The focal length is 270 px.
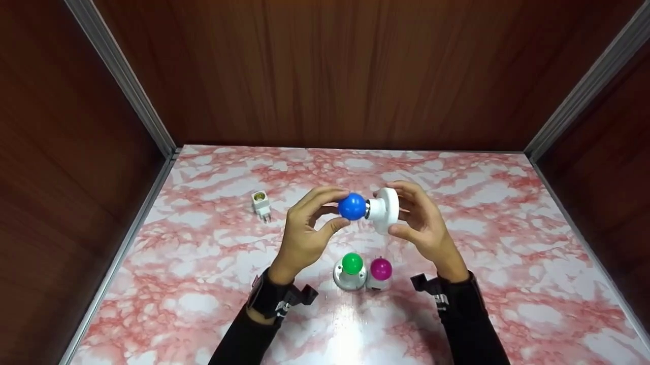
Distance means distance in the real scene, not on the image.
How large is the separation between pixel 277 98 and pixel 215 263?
46.8 cm

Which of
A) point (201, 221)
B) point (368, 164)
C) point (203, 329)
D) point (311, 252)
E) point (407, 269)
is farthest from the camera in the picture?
point (368, 164)

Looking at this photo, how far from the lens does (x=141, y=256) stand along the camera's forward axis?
2.090 ft

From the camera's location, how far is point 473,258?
0.63 m

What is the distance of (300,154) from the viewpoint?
33.63 inches

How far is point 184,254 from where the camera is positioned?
0.64 meters

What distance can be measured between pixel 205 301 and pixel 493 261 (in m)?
0.66

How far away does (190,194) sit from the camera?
0.75 metres

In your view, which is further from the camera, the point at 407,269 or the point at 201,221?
the point at 201,221

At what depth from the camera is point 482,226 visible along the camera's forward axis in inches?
27.03

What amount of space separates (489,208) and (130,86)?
1.01m

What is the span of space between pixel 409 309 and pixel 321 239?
12.21 inches

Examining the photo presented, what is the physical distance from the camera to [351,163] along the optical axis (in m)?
0.83

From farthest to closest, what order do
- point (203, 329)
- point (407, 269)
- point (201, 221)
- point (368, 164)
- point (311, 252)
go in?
point (368, 164) → point (201, 221) → point (407, 269) → point (203, 329) → point (311, 252)

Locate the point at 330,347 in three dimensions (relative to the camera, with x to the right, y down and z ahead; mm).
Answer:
(21, 315, 520)

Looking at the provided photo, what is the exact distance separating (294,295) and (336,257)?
225mm

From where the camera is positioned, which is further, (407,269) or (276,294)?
(407,269)

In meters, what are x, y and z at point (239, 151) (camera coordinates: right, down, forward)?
(-0.258, -0.107, 0.859)

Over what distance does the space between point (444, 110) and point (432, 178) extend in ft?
0.66

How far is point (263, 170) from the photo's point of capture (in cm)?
80.6

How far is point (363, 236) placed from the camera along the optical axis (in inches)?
26.39

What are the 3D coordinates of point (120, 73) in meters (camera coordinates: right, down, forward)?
(-0.498, -0.279, 0.667)
